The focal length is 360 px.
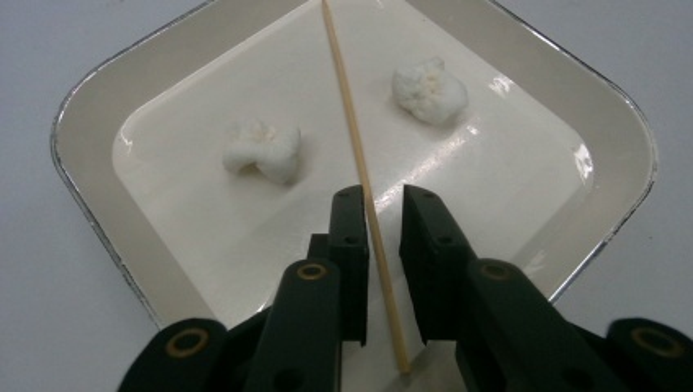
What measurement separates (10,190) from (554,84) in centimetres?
19.7

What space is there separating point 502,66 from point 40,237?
0.176m

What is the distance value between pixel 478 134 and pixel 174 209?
0.359 feet

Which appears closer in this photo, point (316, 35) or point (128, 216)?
point (128, 216)

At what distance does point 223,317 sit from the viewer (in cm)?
10.6

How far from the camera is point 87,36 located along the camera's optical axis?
151 millimetres

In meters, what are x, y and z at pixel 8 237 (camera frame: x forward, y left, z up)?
(0.118, 0.113, -0.014)

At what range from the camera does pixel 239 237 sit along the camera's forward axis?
0.115m

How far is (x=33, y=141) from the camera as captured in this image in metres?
0.132

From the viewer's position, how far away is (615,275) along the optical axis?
0.111 meters

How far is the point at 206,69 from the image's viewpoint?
14.0 cm

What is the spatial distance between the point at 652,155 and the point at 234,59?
0.149 meters

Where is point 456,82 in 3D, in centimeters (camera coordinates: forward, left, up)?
(12.1, -3.8, 3.9)

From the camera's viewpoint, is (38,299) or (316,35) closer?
(38,299)

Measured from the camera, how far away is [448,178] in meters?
0.122

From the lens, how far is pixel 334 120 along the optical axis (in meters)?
0.131

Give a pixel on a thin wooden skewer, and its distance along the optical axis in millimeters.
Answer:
(353, 139), 127 millimeters

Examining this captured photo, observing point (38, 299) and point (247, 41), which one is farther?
point (247, 41)
